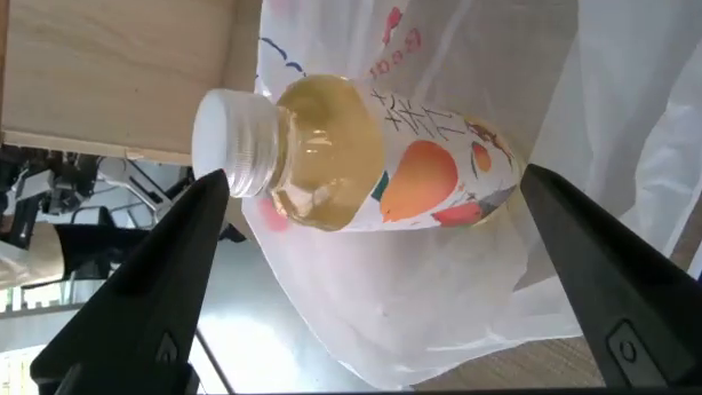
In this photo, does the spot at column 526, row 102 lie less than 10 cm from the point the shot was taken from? no
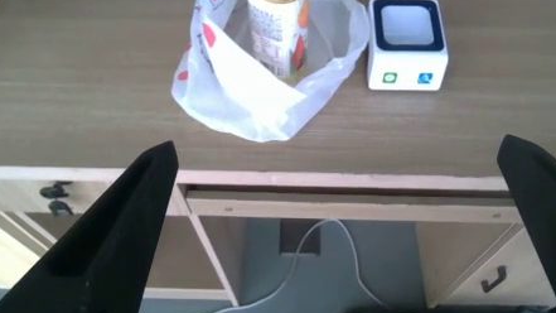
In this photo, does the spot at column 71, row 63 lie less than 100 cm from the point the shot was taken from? yes
